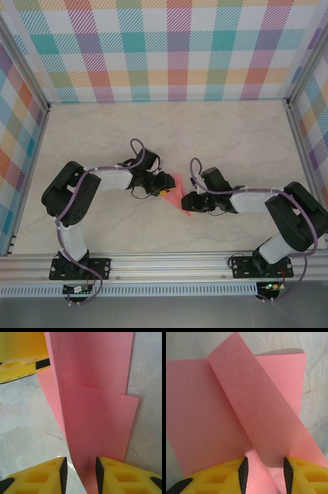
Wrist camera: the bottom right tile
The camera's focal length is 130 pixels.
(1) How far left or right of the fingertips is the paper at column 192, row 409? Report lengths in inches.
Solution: 1.3 inches left.
